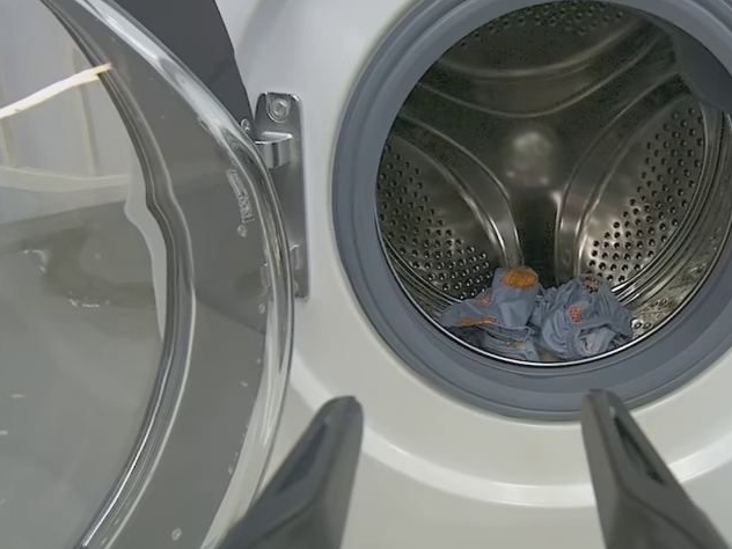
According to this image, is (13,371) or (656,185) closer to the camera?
(13,371)

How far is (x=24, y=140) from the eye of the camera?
0.224 metres

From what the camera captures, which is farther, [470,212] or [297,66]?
[470,212]

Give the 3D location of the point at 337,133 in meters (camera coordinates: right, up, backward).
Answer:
(-0.017, 0.090, -0.382)

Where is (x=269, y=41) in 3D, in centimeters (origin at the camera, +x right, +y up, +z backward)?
(-5.6, 13.9, -36.4)

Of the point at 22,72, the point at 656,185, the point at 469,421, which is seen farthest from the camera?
the point at 656,185

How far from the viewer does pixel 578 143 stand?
643mm

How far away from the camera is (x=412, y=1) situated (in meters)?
0.343

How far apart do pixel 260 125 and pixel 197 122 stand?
0.549 feet

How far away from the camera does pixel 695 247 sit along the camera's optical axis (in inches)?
25.30

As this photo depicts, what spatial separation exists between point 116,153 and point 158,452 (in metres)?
0.151

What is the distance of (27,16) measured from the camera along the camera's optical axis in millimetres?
209

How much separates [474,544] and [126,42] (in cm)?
44.7

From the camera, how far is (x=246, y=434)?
271 mm

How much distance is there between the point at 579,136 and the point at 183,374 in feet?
1.705

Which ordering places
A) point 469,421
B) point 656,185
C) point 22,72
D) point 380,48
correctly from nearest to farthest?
point 22,72 < point 380,48 < point 469,421 < point 656,185

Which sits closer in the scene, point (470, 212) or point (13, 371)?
point (13, 371)

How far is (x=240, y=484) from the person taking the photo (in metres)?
0.279

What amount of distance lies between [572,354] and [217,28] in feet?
1.331

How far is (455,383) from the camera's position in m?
0.441

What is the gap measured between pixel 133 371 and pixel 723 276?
38.8 centimetres

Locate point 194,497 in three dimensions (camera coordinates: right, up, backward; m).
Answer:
(-0.085, -0.113, -0.302)

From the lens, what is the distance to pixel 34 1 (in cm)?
20.7
